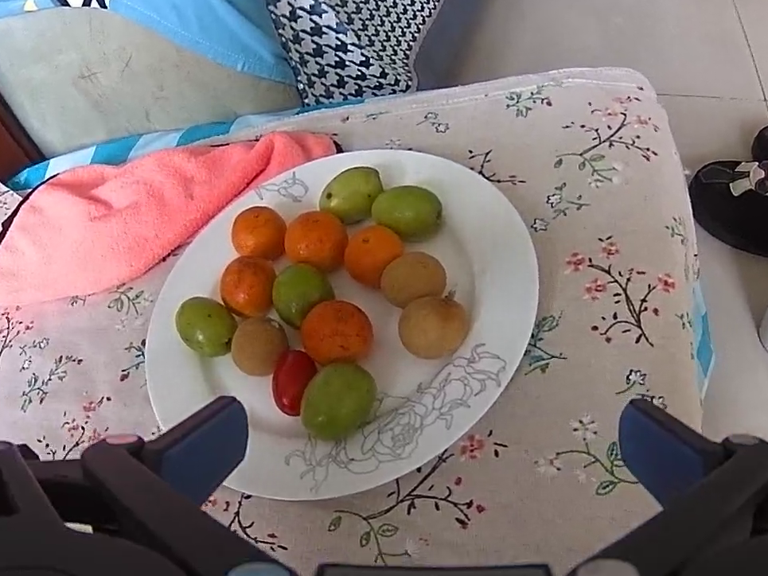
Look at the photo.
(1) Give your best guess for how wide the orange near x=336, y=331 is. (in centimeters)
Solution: 3.2
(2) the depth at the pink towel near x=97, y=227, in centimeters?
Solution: 35.3
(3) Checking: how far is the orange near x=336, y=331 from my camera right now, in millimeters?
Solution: 251
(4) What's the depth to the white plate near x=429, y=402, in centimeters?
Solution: 24.0
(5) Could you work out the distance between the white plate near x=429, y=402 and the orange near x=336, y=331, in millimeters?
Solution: 50
